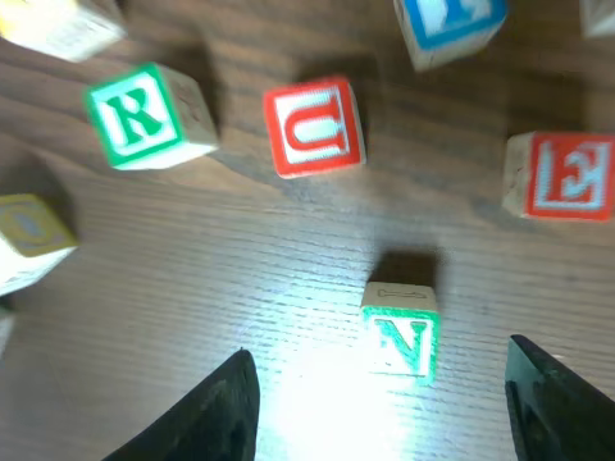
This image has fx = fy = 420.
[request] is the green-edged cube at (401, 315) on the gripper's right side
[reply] yes
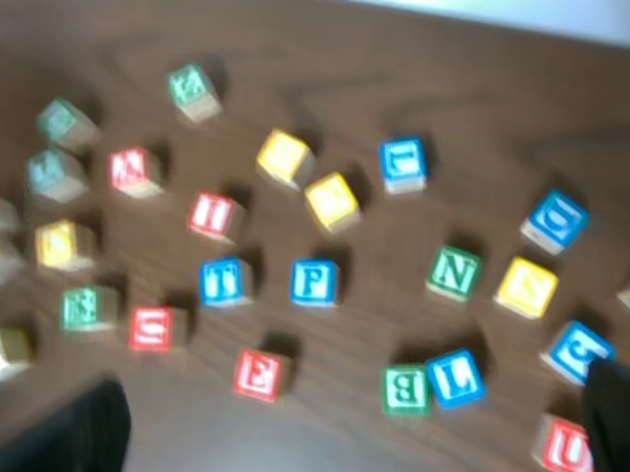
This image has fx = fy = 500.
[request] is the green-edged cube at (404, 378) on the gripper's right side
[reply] yes
